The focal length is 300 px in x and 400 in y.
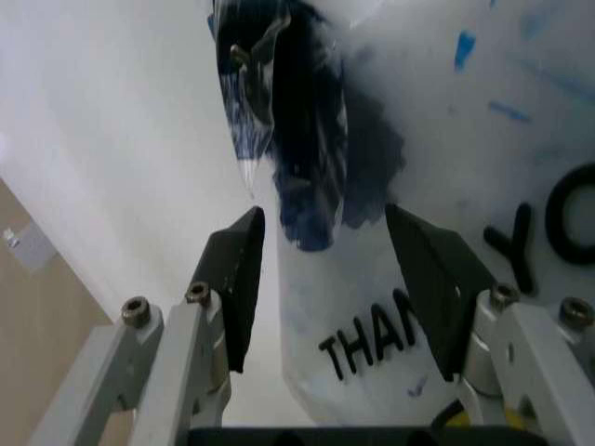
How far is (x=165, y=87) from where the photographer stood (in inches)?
8.67

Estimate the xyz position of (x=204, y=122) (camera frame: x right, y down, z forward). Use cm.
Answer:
(-6.2, -5.4, 21.0)

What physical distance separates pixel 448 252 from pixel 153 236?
1.098 ft

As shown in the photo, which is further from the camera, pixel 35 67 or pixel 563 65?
pixel 35 67

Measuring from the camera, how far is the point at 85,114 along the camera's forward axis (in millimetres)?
321

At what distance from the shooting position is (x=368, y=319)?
172 mm

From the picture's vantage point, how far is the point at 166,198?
0.293 m

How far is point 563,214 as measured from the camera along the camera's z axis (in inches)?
4.12

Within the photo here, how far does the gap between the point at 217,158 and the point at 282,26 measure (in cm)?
11.8

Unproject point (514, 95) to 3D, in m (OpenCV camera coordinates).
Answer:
(0.077, -0.034, 0.104)

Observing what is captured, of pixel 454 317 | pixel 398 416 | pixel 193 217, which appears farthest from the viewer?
pixel 193 217

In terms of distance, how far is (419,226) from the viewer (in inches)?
4.36

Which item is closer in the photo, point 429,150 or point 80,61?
point 429,150

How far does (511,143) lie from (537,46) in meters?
0.025

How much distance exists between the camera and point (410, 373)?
0.170 metres

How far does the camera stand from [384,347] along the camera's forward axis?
17.3 cm

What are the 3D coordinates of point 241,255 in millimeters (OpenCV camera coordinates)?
(-18, 8, 101)

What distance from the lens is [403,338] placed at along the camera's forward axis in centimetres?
16.3

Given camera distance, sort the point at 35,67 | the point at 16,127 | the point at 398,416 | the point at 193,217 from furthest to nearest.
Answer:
the point at 16,127 → the point at 35,67 → the point at 193,217 → the point at 398,416

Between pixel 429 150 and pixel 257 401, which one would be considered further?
pixel 257 401

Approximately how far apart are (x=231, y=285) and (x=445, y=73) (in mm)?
100

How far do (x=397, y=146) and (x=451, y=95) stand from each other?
0.082 ft

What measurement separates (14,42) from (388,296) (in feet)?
1.487
